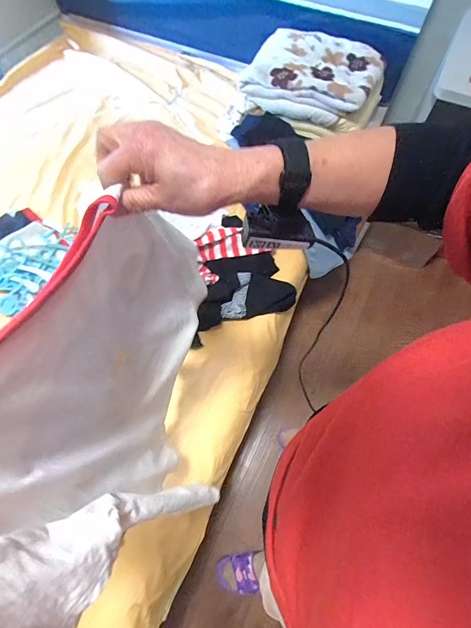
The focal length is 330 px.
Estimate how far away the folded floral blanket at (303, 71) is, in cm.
100.1
